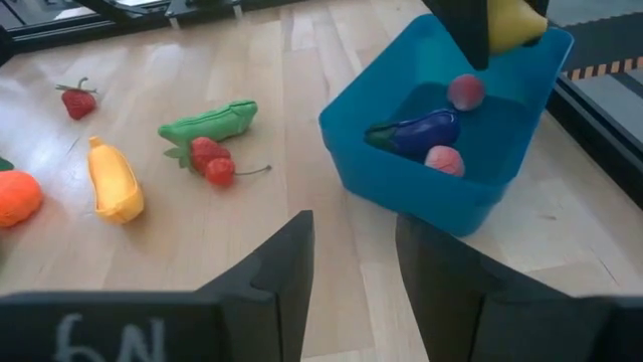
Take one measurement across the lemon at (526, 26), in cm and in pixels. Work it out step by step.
Physical span ≈ 4.2 cm
Opposite edges: (488, 26), (547, 26)
Apparent span = 547 − 488 = 59 px
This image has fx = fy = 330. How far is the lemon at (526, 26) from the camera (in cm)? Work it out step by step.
Depth = focal length × physical span ÷ apparent span = 330 × 4.2 ÷ 59 = 23.5 cm
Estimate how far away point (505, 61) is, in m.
0.293
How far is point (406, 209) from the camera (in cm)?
23.2
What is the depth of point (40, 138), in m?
0.381
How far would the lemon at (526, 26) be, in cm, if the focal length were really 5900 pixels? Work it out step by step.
Depth = focal length × physical span ÷ apparent span = 5900 × 4.2 ÷ 59 = 420.0 cm
